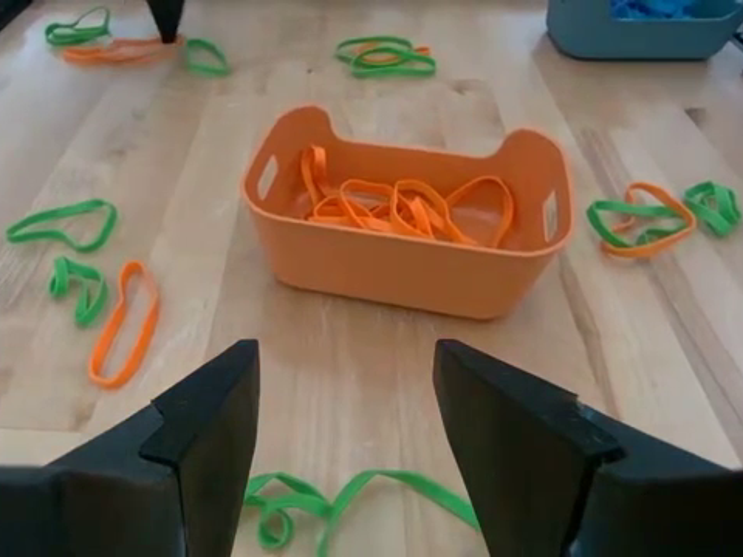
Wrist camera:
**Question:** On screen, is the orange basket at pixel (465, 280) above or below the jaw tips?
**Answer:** above

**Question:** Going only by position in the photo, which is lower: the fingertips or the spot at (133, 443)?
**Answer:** the spot at (133, 443)

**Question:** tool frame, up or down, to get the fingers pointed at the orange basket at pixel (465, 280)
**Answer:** down

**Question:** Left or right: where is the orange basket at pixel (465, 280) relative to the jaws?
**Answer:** right

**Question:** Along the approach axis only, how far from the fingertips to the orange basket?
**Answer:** 11.8 cm

